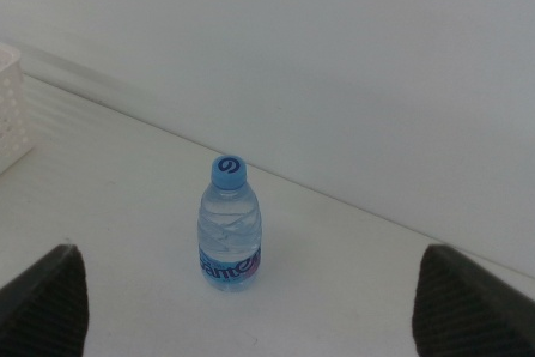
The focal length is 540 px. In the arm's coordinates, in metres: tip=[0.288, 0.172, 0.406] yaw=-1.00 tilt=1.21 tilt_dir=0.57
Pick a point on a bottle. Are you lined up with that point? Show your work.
Bottle: pixel (231, 224)
Where the gripper would land if lowered vertically: below the picture
Offset right in the picture: about -0.001 m
Offset up in the picture: about 0.261 m
Picture right, in the arm's axes = (cos(yaw), sin(yaw)) = (cos(-1.00), sin(-1.00)) = (0.540, -0.841)
Picture up, in the arm's axes = (-sin(yaw), cos(yaw)) = (0.841, 0.540)
Move = offset right * picture right + offset up * picture up = -0.001 * (0.540, -0.841) + 0.261 * (0.841, 0.540) = (0.219, 0.142) m
New position = tip + move = (0.288, 0.172) + (0.219, 0.142) = (0.507, 0.314) m
Distance to move = sqrt(0.219^2 + 0.142^2) = 0.261 m
Lined up (within 0.02 m)? 0.261 >= 0.02, so no
